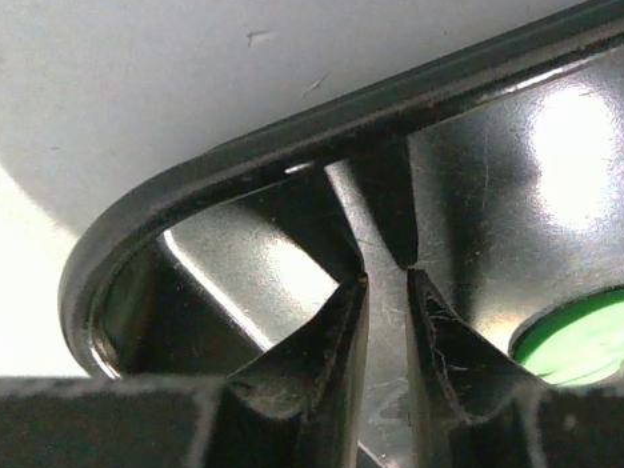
Judging by eye, point [262, 246] is 131 millimeters from the camera.
Point [548, 126] lies at roughly 120 millimeters from the camera.
Between point [548, 126] and point [262, 246], the distance is 69 millimeters.
From where the picture was taken, point [390, 287] is about 157 millimeters away.
Between point [260, 326] and point [316, 320], the one closer to the camera is point [316, 320].
